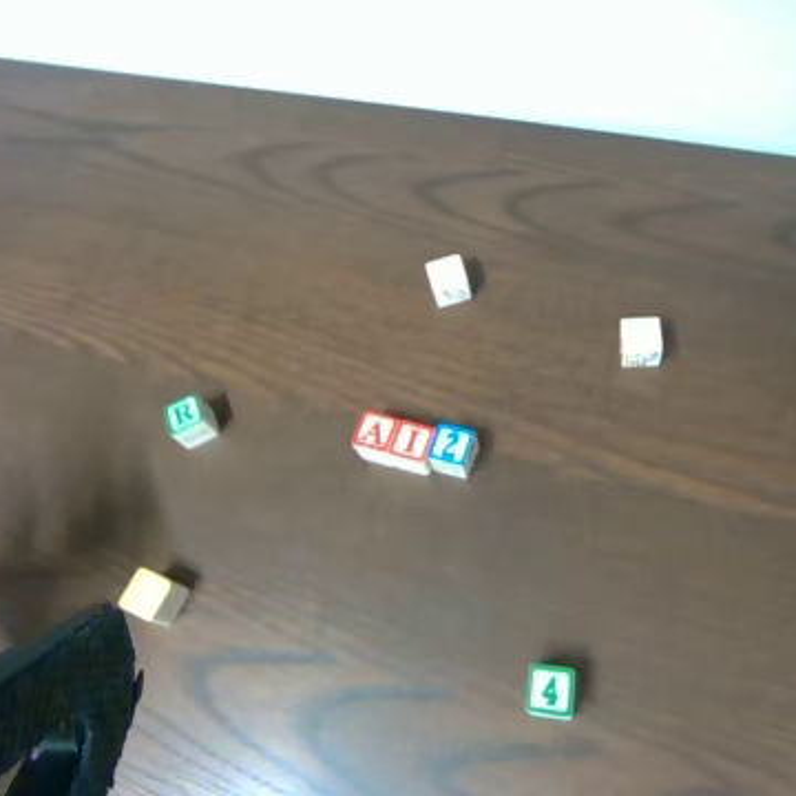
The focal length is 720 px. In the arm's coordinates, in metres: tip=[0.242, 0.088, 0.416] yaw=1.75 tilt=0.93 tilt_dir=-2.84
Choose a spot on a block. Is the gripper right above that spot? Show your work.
Block: at (549, 677)
Where the gripper would land: (571, 752)
Offset right in the picture ≈ -0.011 m
Offset up in the picture ≈ 0.043 m
Picture right, in the arm's axes = (cos(yaw), sin(yaw)) = (cos(1.75), sin(1.75)) = (-0.178, 0.984)
Picture up, in the arm's axes = (-sin(yaw), cos(yaw)) = (-0.984, -0.178)
Move = offset right × picture right + offset up × picture up = -0.011 × (-0.178, 0.984) + 0.043 × (-0.984, -0.178) = (-0.040, -0.018) m
Target = tip + move = (0.242, 0.088) + (-0.040, -0.018) = (0.202, 0.070) m
Distance to move = √((-0.040)² + (-0.018)²) = 0.044 m
Lined up (within 0.02 m)? 0.044 ≥ 0.02, so no
